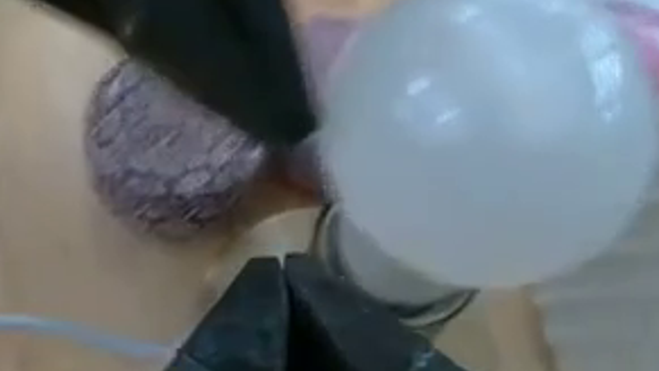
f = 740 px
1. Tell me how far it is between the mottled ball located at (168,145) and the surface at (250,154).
About 1 inch
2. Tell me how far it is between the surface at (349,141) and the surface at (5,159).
About 7 inches
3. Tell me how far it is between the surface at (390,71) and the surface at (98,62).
About 7 inches
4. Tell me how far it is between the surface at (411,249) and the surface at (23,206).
About 7 inches
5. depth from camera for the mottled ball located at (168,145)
About 9 inches
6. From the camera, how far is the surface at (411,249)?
About 5 inches
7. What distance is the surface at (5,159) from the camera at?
About 10 inches
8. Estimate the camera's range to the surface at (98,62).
About 11 inches
